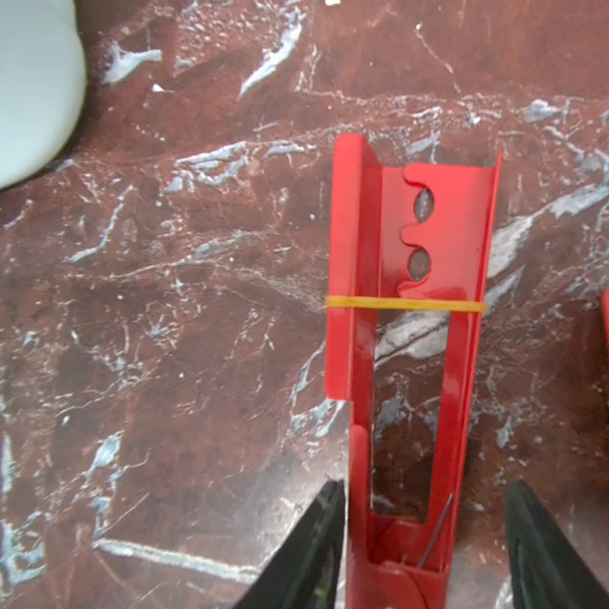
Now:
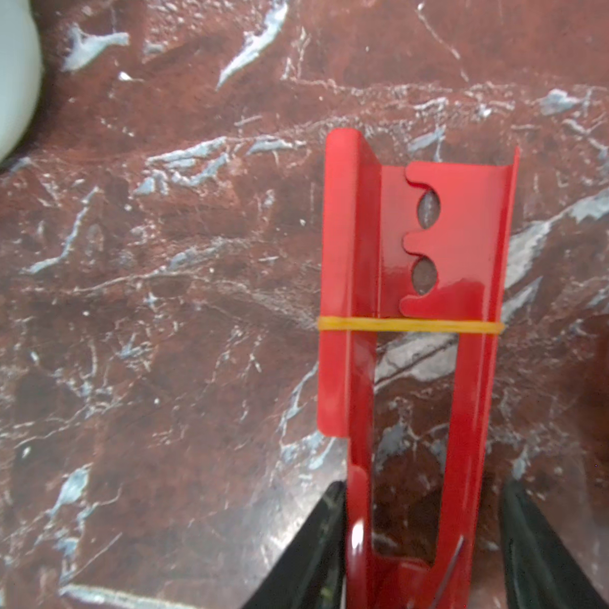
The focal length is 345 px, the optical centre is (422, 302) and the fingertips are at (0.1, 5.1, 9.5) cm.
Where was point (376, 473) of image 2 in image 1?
[375, 441]
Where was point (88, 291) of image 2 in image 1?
[122, 277]
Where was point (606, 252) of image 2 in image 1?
[582, 244]
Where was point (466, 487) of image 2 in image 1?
[454, 450]
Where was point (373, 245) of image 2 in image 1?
[374, 236]
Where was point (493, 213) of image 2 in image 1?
[480, 209]
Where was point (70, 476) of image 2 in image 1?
[104, 441]
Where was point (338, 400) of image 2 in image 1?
[343, 370]
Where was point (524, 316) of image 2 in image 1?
[508, 301]
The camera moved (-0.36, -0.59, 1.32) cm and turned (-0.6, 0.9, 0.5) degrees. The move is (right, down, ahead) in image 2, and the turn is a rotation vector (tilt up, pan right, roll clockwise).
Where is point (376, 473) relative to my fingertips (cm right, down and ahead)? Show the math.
In image 1: (375, 441)
Lens distortion: small
With the camera's turn undone = (375, 441) rotated by (0.6, -0.9, -0.5) degrees = (371, 438)
Disparity in y = 438 − 473 = -35 px
Pixels from centre = 438 − 302 = 136 px
Depth = (focal length × move down − pixels from centre × move ahead) / disparity = (345 × (-0.59) − 136 × 1.32) / (-35) = (-203.55 − 179.52) / (-35) = -383.07 / (-35) = 10.9 cm
Right of the camera ≈ -1.5 cm
Down from the camera ≈ 5.1 cm
From the fingertips = (right, down, depth) − fingertips = (-1.5, 5.1, 10.9) − (0.1, 5.1, 9.5) = (-1.6, 0.0, 1.4) cm
Between the fingers? maybe
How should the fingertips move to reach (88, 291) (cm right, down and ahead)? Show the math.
In image 1: (122, 277)
Lens distortion: small
With the camera's turn undone = (122, 277) rotated by (0.6, -0.9, -0.5) degrees = (112, 276)
Disparity in x = 112 − 88 = 24 px
Pixels from centre = 112 − 422 = -310 px
Depth = (focal length × move right − pixels from centre × move ahead) / disparity = (345 × (-0.36) − (-310) × 1.32) / 24 = (-124.2 − (-409.2)) / 24 = 285 / 24 = 11.9 cm
Right of the camera = (x − centre x) × depth / focal length = (88 − 422) × 11.9 / 345 = -11.5 cm
Down from the camera = (y − centre y) × depth / focal length = (291 − 302) × 11.9 / 345 = -0.4 cm
From the fingertips = (right, down, depth) − fingertips = (-11.5, -0.4, 11.9) − (0.1, 5.1, 9.5) = (-11.6, -5.5, 2.4) cm
Between the fingers? no
